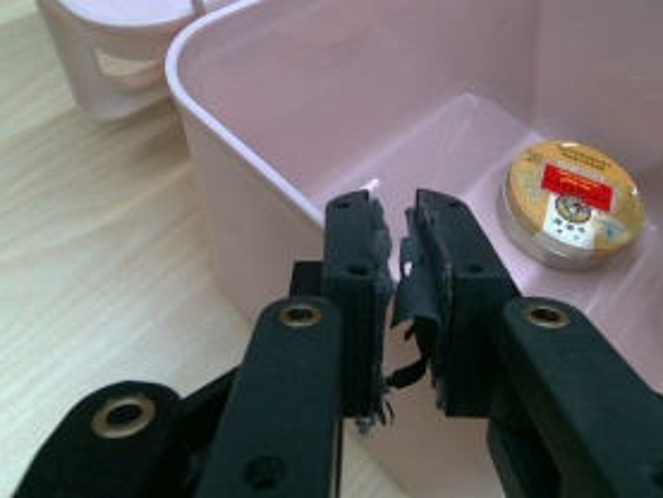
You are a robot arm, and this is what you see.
From this photo, how wide is the round tin?

66 mm, roughly.

The box near (489, 37) to the round tin near (570, 202), how far?

The distance is about 104 mm.

